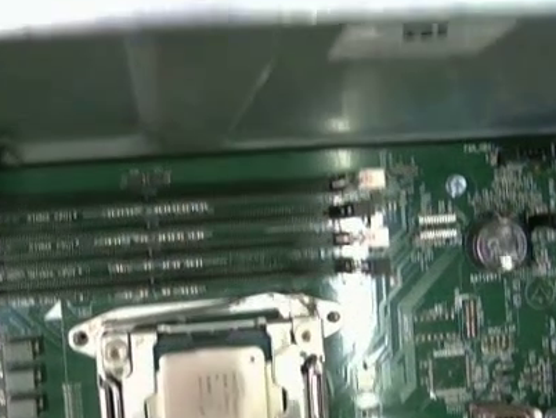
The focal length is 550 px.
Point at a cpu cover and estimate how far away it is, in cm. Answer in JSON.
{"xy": [125, 391], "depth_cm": 19.5}
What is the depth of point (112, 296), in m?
0.200
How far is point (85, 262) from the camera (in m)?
0.198
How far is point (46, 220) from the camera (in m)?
0.197
